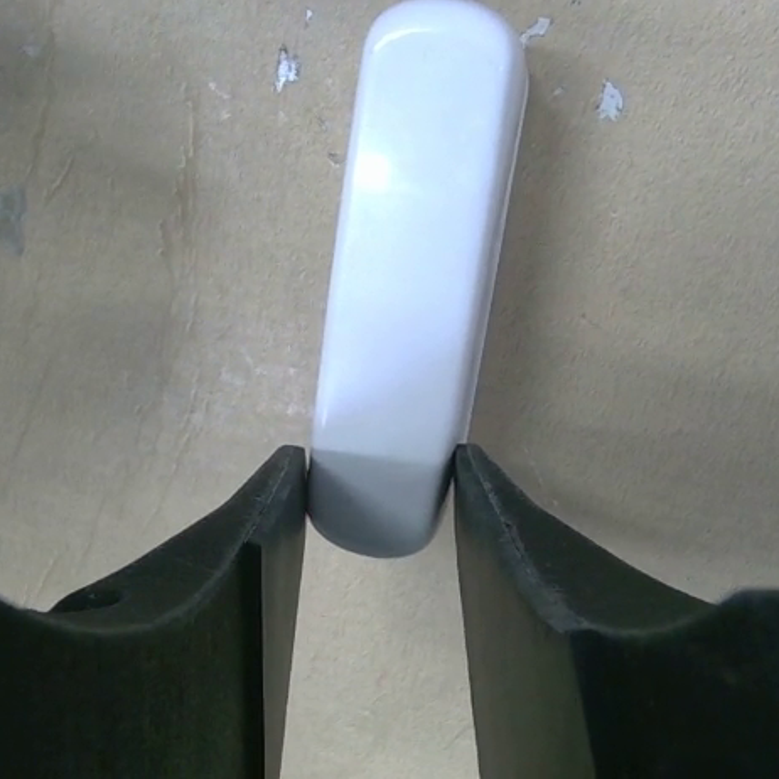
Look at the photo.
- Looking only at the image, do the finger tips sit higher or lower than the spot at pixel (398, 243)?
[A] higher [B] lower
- [B]
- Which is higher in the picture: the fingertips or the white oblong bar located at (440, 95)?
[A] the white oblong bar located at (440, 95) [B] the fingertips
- [A]
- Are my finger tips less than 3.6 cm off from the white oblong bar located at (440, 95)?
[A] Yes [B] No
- [B]
